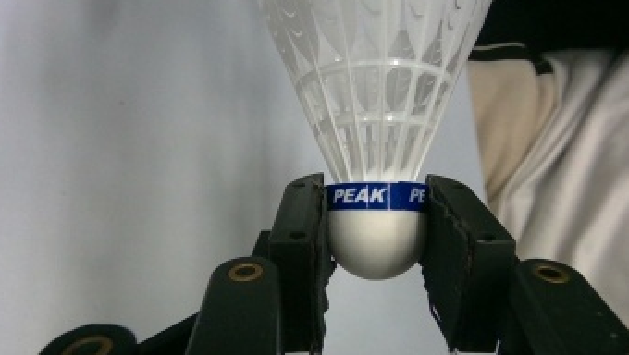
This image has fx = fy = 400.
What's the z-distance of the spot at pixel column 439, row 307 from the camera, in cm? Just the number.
8.5
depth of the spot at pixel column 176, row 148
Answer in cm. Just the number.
21.4
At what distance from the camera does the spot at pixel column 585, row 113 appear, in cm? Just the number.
27.1
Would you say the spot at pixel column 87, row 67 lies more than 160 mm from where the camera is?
Yes
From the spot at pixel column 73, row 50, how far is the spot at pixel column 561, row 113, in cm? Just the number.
31.5
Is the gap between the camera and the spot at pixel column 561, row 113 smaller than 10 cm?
No
